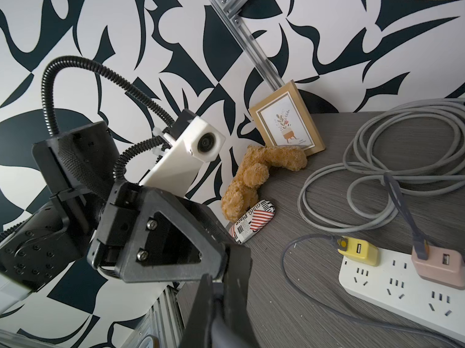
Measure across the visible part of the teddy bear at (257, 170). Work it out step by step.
Real size ≈ 24.3 cm
Opposite edges: (221, 200), (290, 145)
Apparent size = √((290 − 221)² + (200 − 145)²) = 88 px
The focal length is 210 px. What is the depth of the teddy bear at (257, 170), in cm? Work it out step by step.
Distance from the camera = focal length × real size / apparent size = 210 × 24.3 / 88 = 58.0 cm
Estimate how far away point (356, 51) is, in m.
0.458
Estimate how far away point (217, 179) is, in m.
0.706
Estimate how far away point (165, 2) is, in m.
0.551
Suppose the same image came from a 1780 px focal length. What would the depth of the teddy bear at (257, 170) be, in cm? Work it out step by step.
Distance from the camera = focal length × real size / apparent size = 1780 × 24.3 / 88 = 491.5 cm
